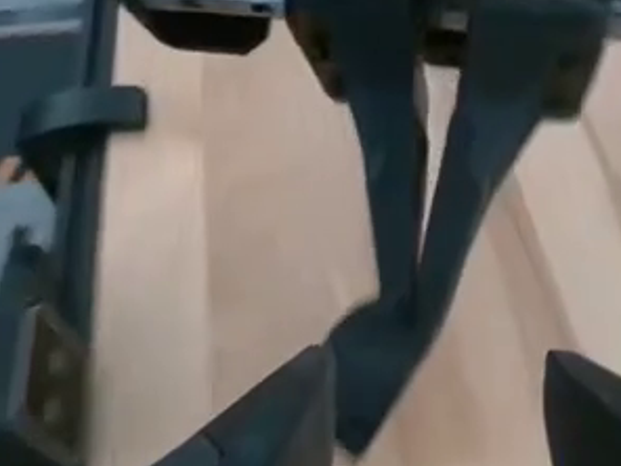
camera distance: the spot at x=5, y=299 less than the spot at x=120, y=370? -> Yes
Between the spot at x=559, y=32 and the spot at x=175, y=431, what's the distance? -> 18.1 centimeters
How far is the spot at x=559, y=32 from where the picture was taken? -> 13.9 centimeters
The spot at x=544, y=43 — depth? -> 14.1 centimeters
